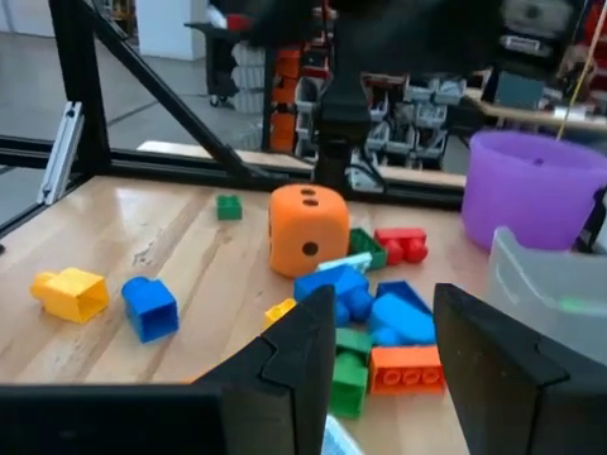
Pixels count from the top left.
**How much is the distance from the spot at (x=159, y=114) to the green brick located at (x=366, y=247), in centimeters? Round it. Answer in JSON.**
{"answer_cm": 375}

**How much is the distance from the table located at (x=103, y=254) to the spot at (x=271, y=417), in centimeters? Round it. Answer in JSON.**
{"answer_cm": 47}

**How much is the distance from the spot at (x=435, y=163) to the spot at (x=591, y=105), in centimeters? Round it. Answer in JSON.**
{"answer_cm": 104}

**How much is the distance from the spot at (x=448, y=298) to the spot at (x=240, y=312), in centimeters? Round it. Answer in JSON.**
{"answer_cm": 32}

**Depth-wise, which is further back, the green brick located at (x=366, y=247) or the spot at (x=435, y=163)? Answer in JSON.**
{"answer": "spot at (x=435, y=163)"}

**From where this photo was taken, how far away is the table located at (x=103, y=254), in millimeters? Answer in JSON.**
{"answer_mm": 465}

